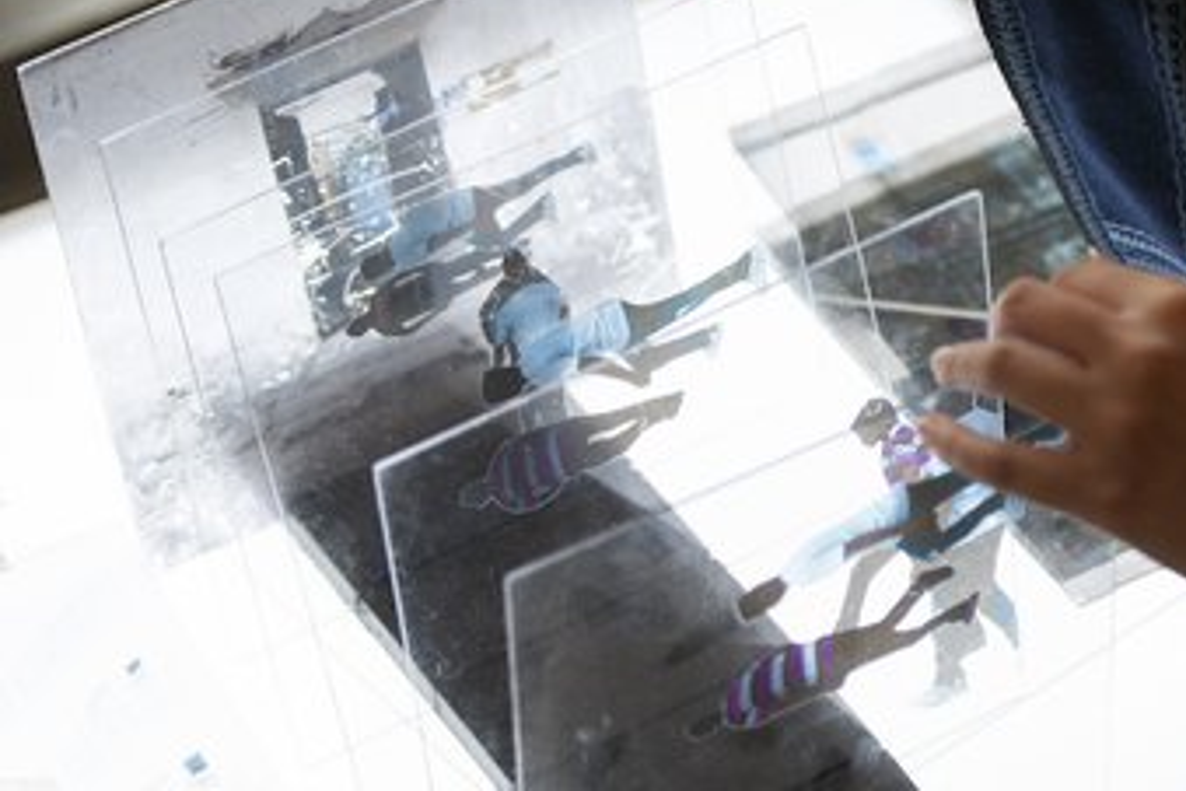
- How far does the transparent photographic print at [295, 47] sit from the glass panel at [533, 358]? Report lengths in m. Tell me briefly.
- Around 0.12 m, point to point.
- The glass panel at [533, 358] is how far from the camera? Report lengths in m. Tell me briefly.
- It's roughly 1.37 m from the lens.
